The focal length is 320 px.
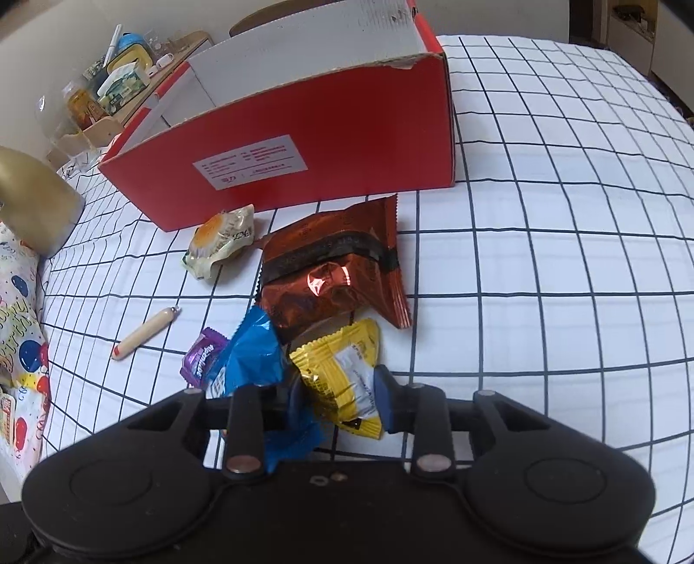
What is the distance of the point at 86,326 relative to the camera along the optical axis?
27.9cm

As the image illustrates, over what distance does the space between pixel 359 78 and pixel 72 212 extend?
0.552 meters

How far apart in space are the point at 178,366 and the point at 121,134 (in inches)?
8.61

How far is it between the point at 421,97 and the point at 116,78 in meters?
0.939

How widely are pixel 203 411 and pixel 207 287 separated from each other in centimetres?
17.3

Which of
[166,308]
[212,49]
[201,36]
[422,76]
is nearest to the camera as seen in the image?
[422,76]

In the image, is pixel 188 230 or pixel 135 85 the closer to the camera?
pixel 188 230

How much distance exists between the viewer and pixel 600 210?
17.0 cm

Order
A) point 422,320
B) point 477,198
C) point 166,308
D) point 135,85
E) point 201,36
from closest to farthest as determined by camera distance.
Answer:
point 422,320
point 477,198
point 166,308
point 135,85
point 201,36

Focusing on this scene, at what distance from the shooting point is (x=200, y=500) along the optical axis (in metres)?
0.044

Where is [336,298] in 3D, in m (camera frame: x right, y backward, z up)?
(-0.002, -0.157, -0.002)

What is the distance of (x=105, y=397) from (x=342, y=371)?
240 millimetres

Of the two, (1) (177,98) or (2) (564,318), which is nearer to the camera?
(2) (564,318)

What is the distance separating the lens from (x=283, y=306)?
16.8 cm

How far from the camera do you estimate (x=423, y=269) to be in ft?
0.635

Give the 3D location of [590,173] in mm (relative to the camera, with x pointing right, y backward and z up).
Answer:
(198, -185, 96)

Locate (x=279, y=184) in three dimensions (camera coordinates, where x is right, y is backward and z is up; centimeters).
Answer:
(-4.5, -22.6, 8.2)

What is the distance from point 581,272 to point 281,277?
7.13 inches

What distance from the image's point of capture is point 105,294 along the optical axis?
28.6 centimetres

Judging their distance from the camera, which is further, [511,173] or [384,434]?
[511,173]

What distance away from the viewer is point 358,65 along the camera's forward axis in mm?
134

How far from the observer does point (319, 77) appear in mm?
140

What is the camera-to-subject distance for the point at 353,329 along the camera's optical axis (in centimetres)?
15.6
